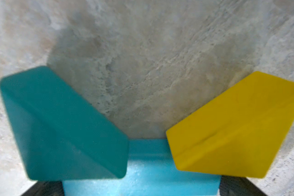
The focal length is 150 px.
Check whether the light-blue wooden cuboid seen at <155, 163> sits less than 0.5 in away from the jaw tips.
No.

